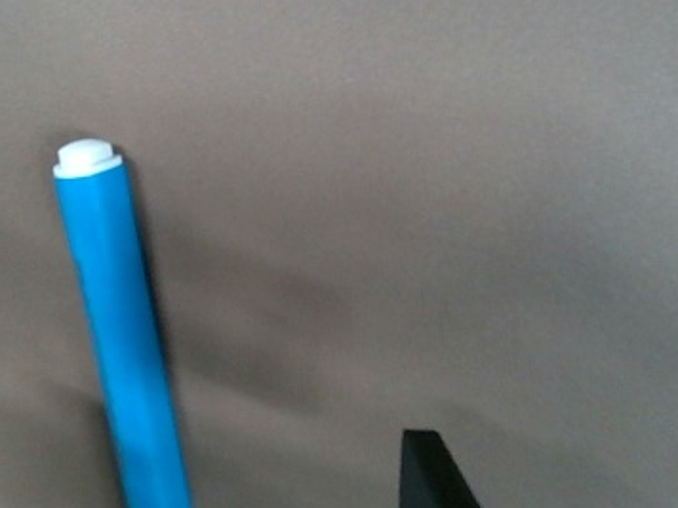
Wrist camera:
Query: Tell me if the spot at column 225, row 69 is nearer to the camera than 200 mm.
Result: Yes.
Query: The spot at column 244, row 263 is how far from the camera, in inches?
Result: Around 6.6 in.
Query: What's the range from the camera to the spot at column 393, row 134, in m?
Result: Around 0.160 m.
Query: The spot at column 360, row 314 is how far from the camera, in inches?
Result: Around 6.8 in.
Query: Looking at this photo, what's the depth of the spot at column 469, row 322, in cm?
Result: Around 17.5 cm.
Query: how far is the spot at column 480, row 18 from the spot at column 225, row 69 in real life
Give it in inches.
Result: Around 2.1 in.
